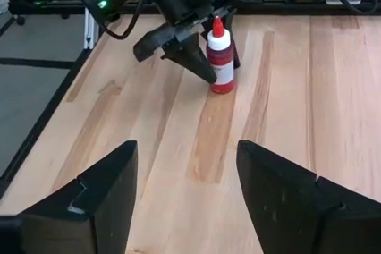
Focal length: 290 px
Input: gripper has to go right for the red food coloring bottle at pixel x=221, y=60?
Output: Yep
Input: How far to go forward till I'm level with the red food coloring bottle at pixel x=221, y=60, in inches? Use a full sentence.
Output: For the fingertips to be even with the red food coloring bottle at pixel x=221, y=60, the arm must advance 11.1 in.
